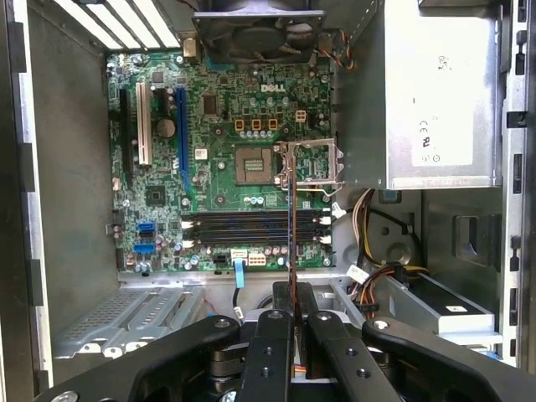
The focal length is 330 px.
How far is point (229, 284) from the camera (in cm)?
39.2
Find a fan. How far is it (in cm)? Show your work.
Pixel: (257, 33)
Opposite edges: (198, 31), (319, 31)
Size in the image = 319 − 198 = 121 px
True size ≈ 9.0 cm
Depth = focal length × true size ÷ size in the image = 330 × 9.0 ÷ 121 = 24.5 cm
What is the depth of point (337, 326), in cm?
11.0
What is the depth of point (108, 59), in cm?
35.5
